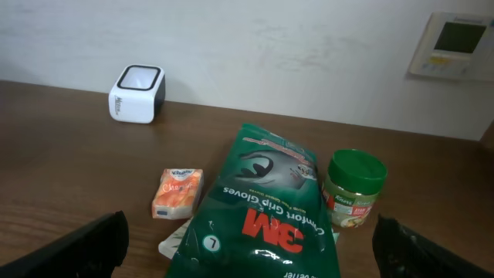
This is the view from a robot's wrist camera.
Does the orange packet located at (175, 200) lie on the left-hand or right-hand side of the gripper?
left
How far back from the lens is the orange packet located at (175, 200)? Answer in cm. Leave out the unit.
30.5
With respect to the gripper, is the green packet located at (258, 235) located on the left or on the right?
right
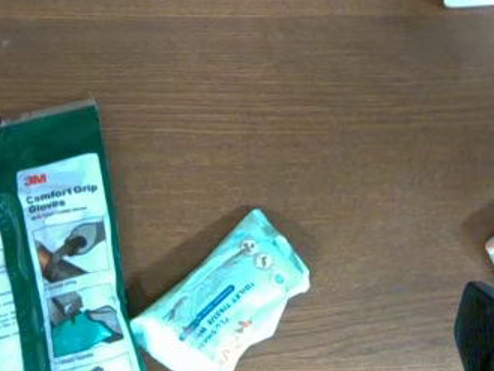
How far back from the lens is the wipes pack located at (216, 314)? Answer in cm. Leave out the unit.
31.9
